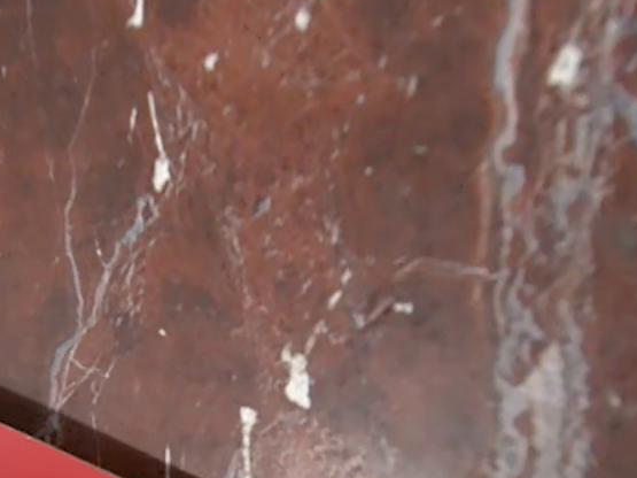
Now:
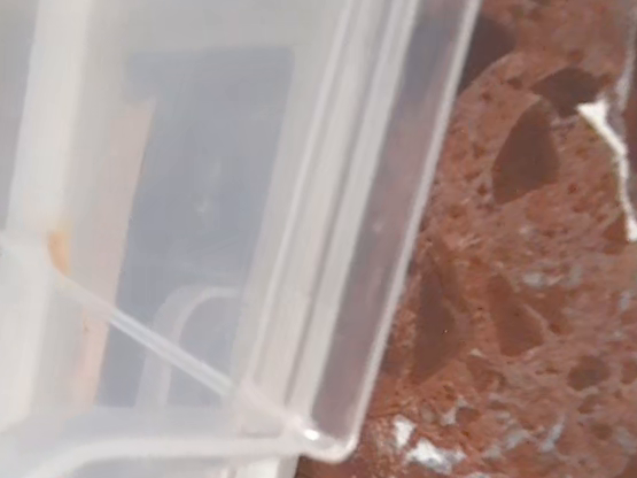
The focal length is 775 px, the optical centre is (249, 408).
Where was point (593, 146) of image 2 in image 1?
out of view
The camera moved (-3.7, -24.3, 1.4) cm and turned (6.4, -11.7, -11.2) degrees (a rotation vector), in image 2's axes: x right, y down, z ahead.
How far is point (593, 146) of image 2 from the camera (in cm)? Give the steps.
Same point in image 1: out of view, so can't triangulate
Depth by eye ≈ 13.9 cm
